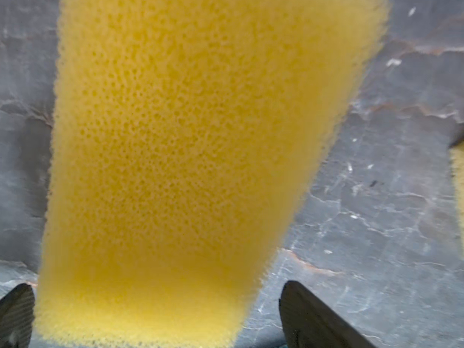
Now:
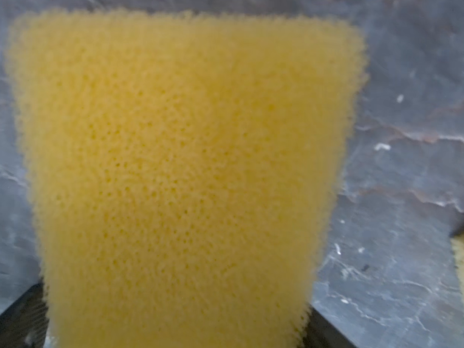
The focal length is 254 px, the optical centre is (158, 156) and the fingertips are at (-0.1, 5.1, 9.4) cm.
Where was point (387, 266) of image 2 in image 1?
[392, 180]
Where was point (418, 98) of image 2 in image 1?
[428, 11]
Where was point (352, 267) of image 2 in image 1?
[362, 183]
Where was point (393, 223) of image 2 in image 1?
[400, 138]
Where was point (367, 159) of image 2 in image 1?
[379, 76]
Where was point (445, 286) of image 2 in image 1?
[441, 195]
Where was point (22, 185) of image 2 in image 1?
[50, 124]
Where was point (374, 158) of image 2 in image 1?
[385, 74]
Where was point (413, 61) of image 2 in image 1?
out of view
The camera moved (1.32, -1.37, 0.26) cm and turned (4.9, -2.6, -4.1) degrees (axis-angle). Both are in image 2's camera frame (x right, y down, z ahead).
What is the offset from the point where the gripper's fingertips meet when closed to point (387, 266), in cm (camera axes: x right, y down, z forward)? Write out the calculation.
Same point in image 1: (392, 180)
Lens distortion: small, but non-square pixels can throw off triangulation
Estimated depth ~ 9.6 cm
Right of the camera ~ 8.6 cm
Down from the camera ~ 3.9 cm
Offset = (right, down, depth) - fingertips = (8.6, 3.9, 9.6) - (-0.1, 5.1, 9.4) = (8.7, -1.2, 0.2) cm
Between the fingers? no
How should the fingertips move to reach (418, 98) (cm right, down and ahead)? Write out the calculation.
Same point in image 1: (428, 11)
Lens distortion: small, but non-square pixels can throw off triangulation
Estimated depth ~ 7.8 cm
Right of the camera ~ 8.0 cm
Down from the camera ~ -1.6 cm
Offset = (right, down, depth) - fingertips = (8.0, -1.6, 7.8) - (-0.1, 5.1, 9.4) = (8.1, -6.7, -1.6) cm
Between the fingers? no
